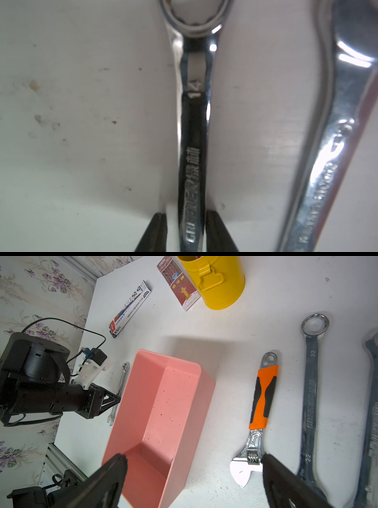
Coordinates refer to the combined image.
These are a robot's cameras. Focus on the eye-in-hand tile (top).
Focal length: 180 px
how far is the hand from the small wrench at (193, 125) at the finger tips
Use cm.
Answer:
Roughly 5 centimetres
